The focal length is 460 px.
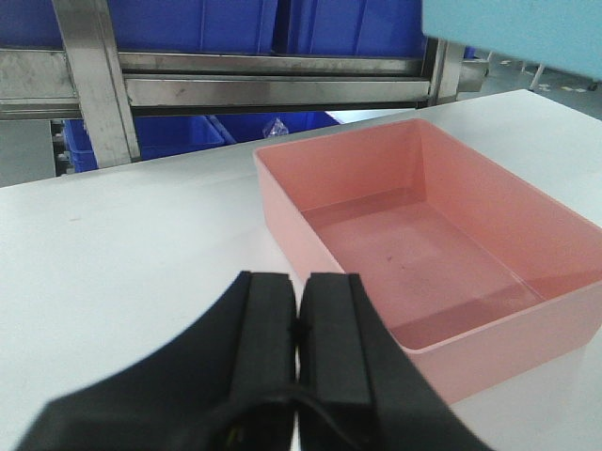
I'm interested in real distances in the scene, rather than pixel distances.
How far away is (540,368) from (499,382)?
4.4 cm

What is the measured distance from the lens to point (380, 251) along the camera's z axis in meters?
0.51

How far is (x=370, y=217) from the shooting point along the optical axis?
0.57 m

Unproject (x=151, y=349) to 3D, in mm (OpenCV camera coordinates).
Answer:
(-118, 125, 402)

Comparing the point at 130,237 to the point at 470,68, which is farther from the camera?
the point at 470,68

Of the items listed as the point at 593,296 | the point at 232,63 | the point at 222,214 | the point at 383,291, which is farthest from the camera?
the point at 232,63

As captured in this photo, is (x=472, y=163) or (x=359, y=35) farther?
(x=359, y=35)

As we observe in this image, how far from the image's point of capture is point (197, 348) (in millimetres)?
80

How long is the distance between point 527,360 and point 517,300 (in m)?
0.09

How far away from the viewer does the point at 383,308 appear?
1.449 ft

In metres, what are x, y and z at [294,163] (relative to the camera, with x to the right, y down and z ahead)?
(0.006, -0.046, 0.521)

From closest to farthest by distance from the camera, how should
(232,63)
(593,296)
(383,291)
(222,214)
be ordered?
(593,296), (383,291), (222,214), (232,63)

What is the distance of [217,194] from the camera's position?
0.61 meters

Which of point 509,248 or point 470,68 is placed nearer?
point 509,248

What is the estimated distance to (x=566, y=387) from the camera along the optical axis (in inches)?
15.03

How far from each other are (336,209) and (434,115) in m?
0.37

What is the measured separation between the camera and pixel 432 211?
57.2 cm

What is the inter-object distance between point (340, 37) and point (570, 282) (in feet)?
1.69

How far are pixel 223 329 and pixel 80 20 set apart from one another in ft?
1.79

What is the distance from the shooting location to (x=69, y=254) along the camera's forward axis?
19.57 inches

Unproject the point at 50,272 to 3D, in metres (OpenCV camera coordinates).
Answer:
(-0.241, 0.068, 0.474)

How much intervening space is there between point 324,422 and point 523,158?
748 millimetres

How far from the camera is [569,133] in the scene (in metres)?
0.78
